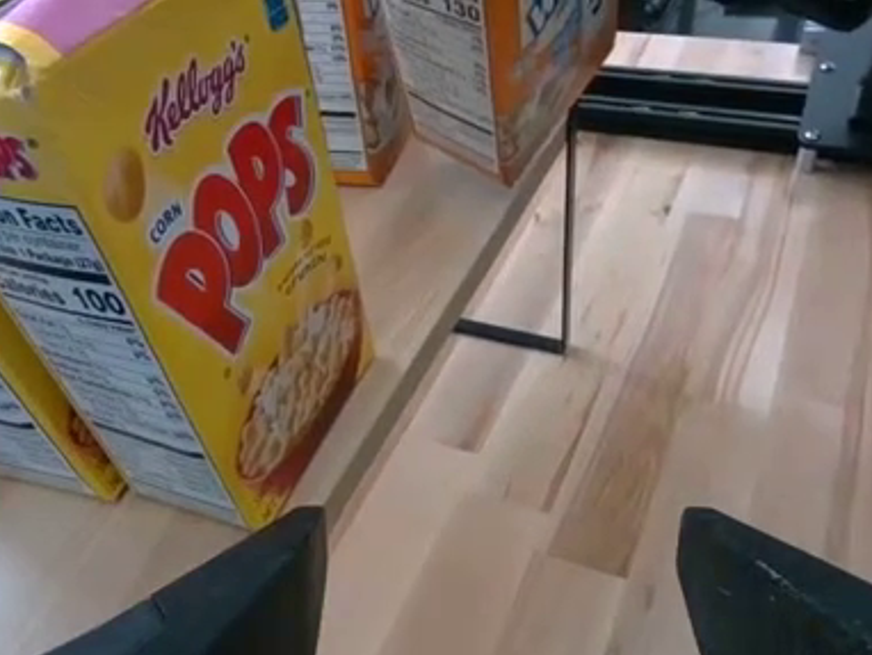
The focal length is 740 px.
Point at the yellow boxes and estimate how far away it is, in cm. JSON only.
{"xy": [78, 297], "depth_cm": 13.7}
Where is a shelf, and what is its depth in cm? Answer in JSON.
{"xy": [55, 558], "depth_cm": 19.5}
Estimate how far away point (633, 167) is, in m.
0.554
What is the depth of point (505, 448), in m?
0.391
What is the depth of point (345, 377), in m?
0.217
